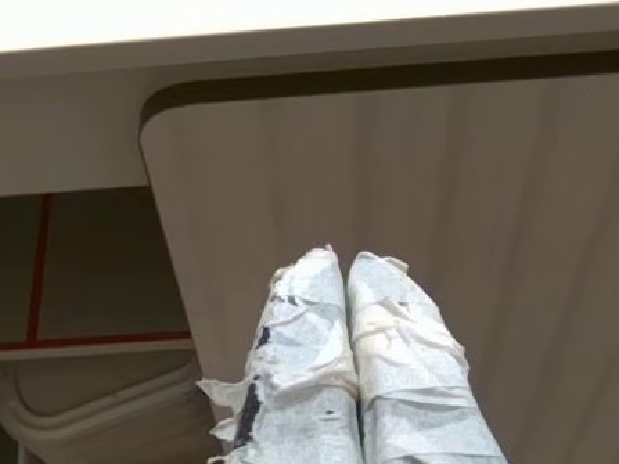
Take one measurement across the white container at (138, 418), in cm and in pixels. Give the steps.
Physical size ≈ 20.9 cm
Opposite edges: (4, 428), (212, 414)
Size in the image = √((212 − 4)² + (428 − 414)²) = 208 px
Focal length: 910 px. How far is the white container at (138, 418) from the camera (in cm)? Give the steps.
Depth = focal length × physical size ÷ size in the image = 910 × 20.9 ÷ 208 = 91.4 cm
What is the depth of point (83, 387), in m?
0.900
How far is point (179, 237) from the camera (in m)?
0.496
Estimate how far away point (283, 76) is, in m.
0.416
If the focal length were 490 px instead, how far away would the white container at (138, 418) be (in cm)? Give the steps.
Depth = focal length × physical size ÷ size in the image = 490 × 20.9 ÷ 208 = 49.2 cm
